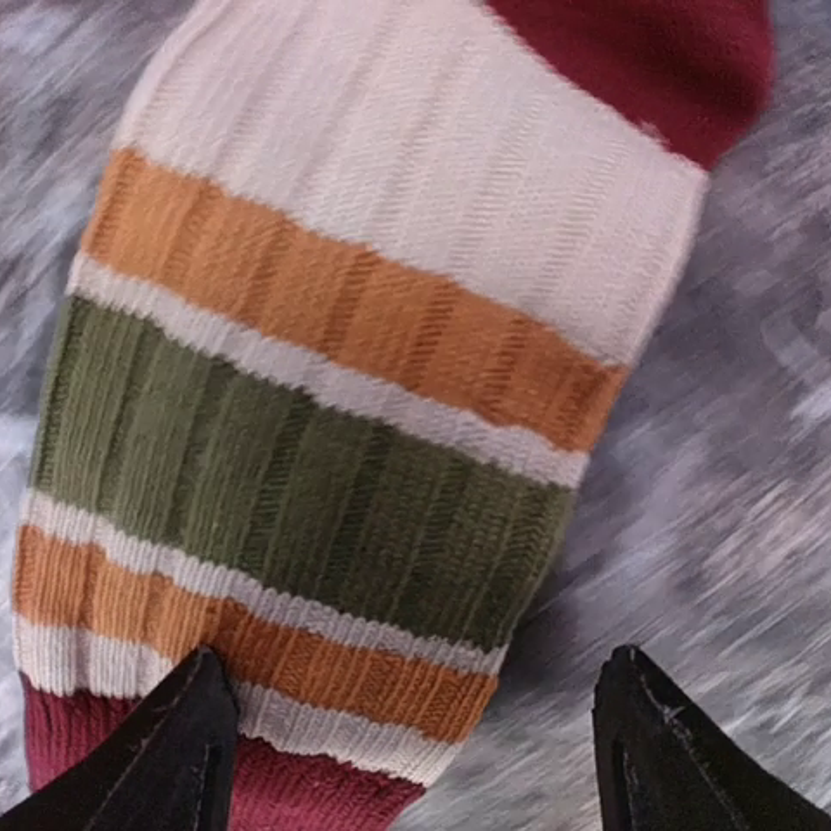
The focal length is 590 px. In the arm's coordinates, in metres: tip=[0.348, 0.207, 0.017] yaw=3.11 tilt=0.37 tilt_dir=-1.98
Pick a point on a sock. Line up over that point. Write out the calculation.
Sock: at (386, 241)
Going straight down, the gripper lands at: (413, 712)
Gap right in the picture ≈ -0.003 m
Gap up in the picture ≈ 0.077 m
Picture right, in the arm's axes = (cos(yaw), sin(yaw)) = (cos(3.11), sin(3.11)) = (-1.000, 0.032)
Picture up, in the arm's axes = (-sin(yaw), cos(yaw)) = (-0.032, -1.000)
Move = gap right × picture right + gap up × picture up = -0.003 × (-1.000, 0.032) + 0.077 × (-0.032, -1.000) = (0.001, -0.077) m
New position = tip + move = (0.348, 0.207) + (0.001, -0.077) = (0.349, 0.130) m
Length of the move = √(0.001² + (-0.077)²) = 0.077 m
Lined up to begin with (within 0.02 m)? 0.077 ≥ 0.02, so no
